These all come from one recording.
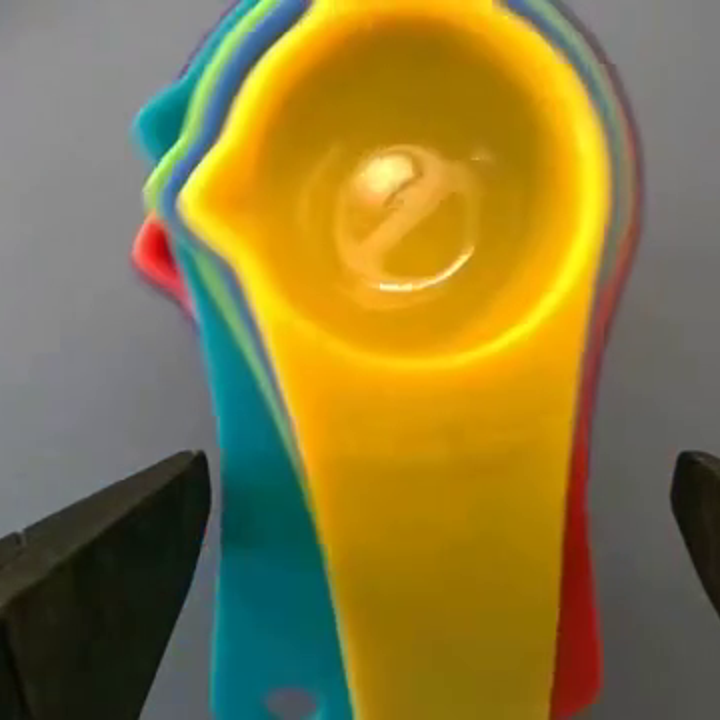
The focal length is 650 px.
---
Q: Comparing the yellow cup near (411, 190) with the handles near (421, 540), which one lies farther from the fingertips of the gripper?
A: yellow cup
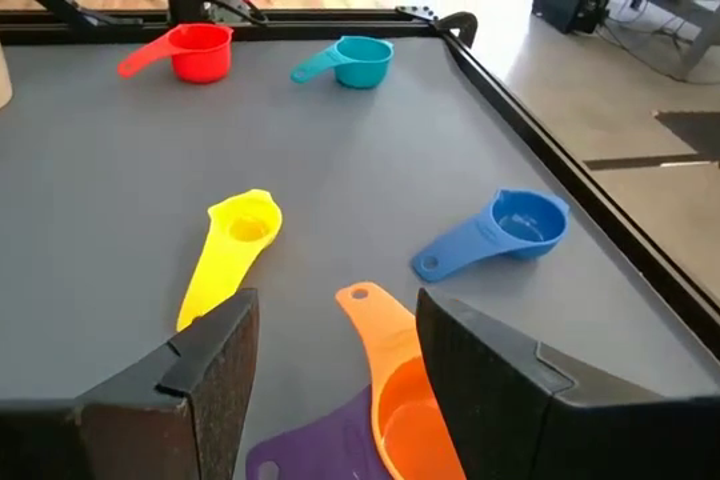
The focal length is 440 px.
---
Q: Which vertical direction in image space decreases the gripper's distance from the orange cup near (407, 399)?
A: down
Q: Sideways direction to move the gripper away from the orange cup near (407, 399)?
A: left
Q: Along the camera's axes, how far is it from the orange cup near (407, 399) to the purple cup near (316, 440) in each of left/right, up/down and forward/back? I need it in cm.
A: left by 5.1, then down by 0.6, then back by 3.8
